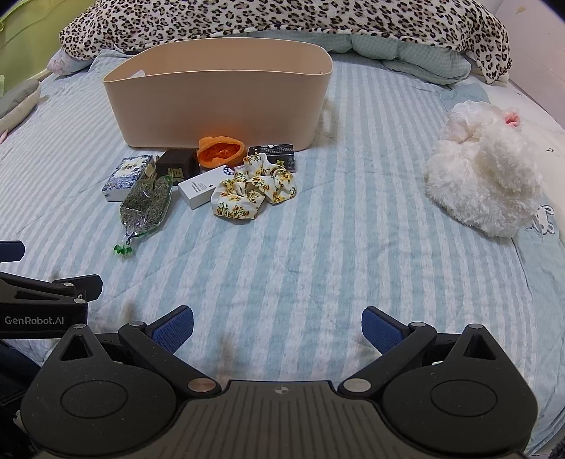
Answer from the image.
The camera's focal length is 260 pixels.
Hey, which is nearer the camera, the orange pouch at 221,151 or the beige oval bin at 219,102?

The beige oval bin is closer.

Check: the small black box at 273,152 nearer than 600 mm to camera? (Y/N)

Y.

Where along the depth axis is the blue-white patterned box at 127,173, counting from the camera (mm)?

I'd estimate 266 mm.

What's the camera depth reading for the leopard-print blanket at 282,21 (mm)?

Looks like 525 mm.

I'd like to know the distance between the beige oval bin at 219,102 and the blue-white patterned box at 127,173. Use mm.

approx 135 mm

Estimate, in the real 3D scene, the distance from the dark brown box at 178,162 to the white box at 204,186. Use mm.

~46 mm

What is the distance between the camera and the white box at 204,186 (mm)?

Approximately 261 mm.

